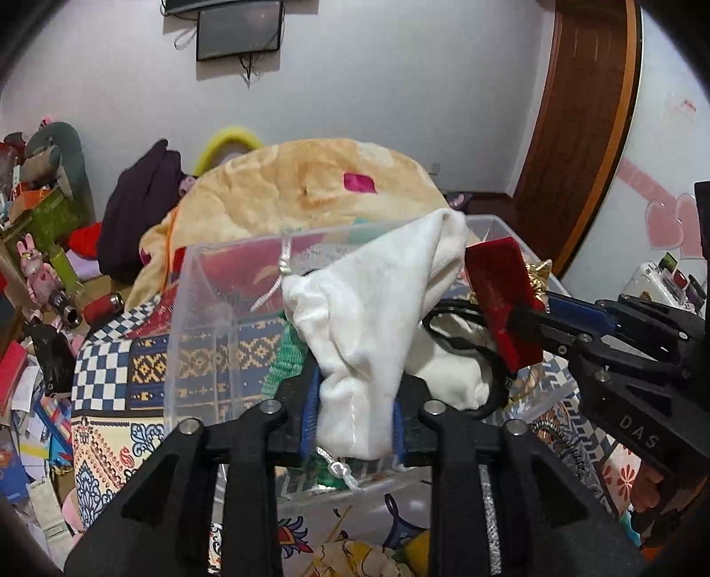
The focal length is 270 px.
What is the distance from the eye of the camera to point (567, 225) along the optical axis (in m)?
1.51

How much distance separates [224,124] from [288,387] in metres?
1.46

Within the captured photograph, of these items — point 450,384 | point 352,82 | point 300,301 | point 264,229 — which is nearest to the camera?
point 300,301

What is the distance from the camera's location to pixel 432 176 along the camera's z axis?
176.4 cm

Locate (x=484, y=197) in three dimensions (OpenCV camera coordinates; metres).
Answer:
(1.097, -0.761, 2.050)

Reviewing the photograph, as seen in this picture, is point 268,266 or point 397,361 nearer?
point 397,361

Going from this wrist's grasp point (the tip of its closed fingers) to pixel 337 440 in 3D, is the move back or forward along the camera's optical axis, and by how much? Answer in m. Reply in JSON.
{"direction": "back", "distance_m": 0.037}

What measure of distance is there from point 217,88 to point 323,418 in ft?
4.83

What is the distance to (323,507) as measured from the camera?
2.93 inches

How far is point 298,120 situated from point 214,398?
4.760 feet

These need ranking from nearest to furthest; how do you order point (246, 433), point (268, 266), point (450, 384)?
point (246, 433)
point (450, 384)
point (268, 266)

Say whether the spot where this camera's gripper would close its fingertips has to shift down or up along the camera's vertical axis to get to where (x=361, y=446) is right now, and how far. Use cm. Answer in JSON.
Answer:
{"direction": "down", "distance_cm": 2.7}

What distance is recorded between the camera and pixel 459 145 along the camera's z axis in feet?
5.36

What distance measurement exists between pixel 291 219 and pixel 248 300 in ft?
1.32

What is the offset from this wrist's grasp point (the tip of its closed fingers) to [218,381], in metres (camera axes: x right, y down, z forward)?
(-0.087, 0.025, 0.020)

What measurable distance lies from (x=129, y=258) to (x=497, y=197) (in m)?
2.54

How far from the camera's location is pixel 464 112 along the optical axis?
1444 millimetres

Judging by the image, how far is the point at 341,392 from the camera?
0.09m

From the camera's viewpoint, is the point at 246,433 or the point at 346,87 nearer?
the point at 246,433

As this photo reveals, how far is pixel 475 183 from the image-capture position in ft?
6.31

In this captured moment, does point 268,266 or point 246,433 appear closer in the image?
point 246,433

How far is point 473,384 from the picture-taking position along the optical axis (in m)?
0.15

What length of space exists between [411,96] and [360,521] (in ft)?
5.72

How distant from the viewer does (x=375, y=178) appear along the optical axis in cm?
68.9

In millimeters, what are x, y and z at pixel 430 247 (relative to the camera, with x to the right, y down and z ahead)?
(31, -16, 109)

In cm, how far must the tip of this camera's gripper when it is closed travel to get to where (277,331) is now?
10.1

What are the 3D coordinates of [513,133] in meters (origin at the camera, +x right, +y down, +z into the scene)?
(1.257, -1.225, 1.659)
